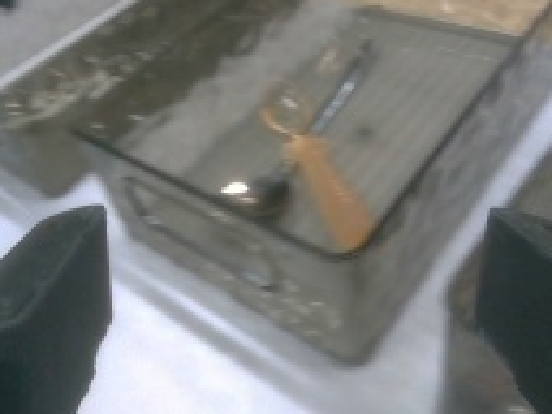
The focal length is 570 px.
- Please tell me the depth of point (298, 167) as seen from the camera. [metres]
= 0.313
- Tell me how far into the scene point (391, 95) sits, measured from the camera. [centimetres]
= 35.0
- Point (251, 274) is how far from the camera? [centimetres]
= 23.1
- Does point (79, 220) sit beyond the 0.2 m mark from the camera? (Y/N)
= N
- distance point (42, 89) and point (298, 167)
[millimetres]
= 144
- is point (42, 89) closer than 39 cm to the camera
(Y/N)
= Y
